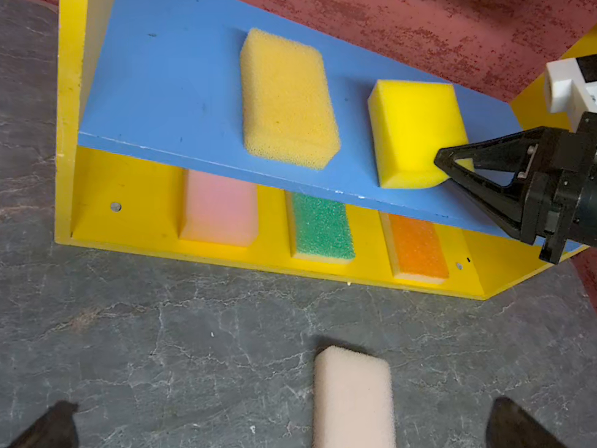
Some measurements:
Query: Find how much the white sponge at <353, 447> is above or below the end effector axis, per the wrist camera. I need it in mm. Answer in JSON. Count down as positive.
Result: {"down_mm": 249}
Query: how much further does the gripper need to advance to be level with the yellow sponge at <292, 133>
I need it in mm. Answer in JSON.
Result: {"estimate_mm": 224}
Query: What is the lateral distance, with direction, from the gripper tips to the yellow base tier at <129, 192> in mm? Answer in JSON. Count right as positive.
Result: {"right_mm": -143}
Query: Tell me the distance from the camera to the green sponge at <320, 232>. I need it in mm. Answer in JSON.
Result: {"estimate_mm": 447}
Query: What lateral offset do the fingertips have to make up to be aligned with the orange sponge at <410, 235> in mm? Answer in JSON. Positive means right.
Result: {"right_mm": 163}
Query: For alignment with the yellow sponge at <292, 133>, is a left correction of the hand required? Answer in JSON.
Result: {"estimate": false}
